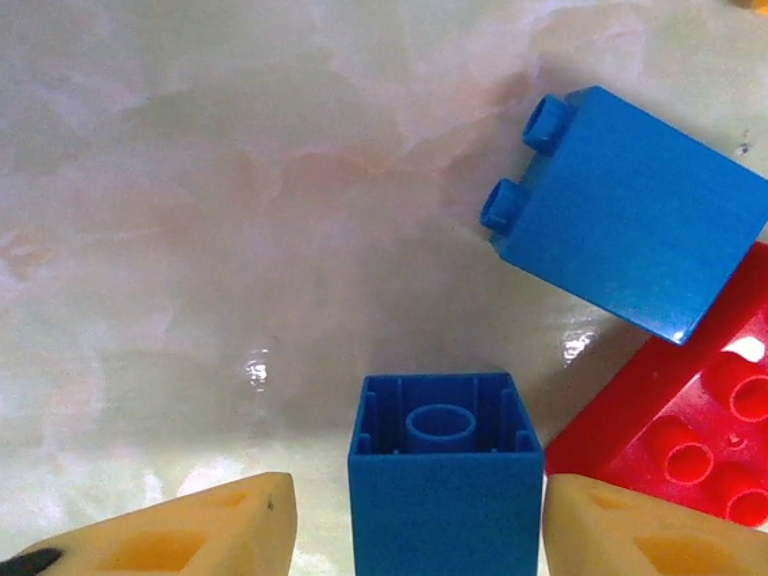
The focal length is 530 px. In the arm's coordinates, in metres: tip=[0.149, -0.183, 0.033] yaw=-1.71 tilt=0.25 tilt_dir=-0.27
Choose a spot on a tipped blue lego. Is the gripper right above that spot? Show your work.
Tipped blue lego: at (444, 545)
Where the gripper would land: (418, 467)
Gap right in the picture ≈ 0.004 m
Gap up in the picture ≈ -0.008 m
Picture right, in the arm's axes = (cos(yaw), sin(yaw)) = (cos(-1.71), sin(-1.71)) = (-0.139, -0.990)
Picture up, in the arm's axes = (-sin(yaw), cos(yaw)) = (0.990, -0.139)
Move = gap right × picture right + gap up × picture up = 0.004 × (-0.139, -0.990) + (-0.008) × (0.990, -0.139) = (-0.008, -0.003) m
Goal = tip + move = (0.149, -0.183) + (-0.008, -0.003) = (0.141, -0.186) m
Length of the move = √((-0.008)² + (-0.003)²) = 0.009 m
Lined up (within 0.02 m)? 0.009 < 0.02, so yes
